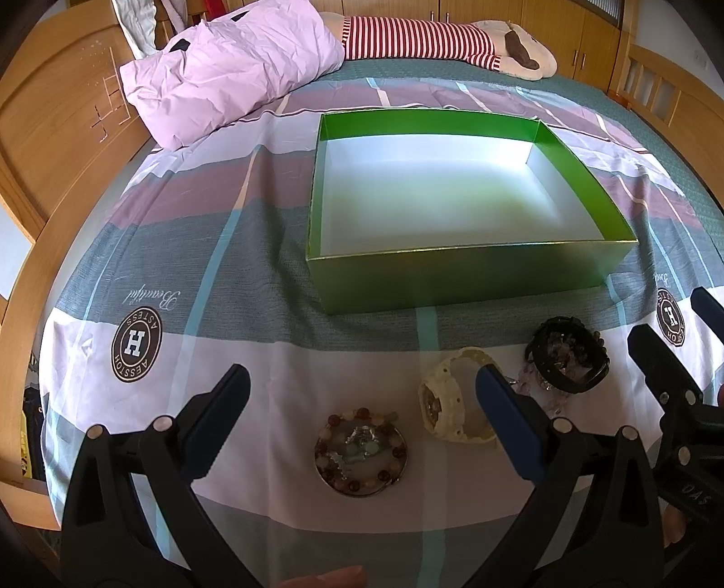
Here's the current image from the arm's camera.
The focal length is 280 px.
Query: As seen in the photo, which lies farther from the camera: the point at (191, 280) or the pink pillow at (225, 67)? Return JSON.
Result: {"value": "pink pillow at (225, 67)"}
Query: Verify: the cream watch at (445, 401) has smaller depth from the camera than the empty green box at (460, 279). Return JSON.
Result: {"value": true}
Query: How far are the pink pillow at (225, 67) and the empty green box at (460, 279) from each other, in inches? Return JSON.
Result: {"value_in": 22.8}
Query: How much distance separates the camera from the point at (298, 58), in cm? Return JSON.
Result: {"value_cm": 44.8}
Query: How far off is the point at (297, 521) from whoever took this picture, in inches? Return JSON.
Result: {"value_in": 5.3}
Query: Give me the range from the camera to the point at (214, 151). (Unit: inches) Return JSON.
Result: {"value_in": 14.8}
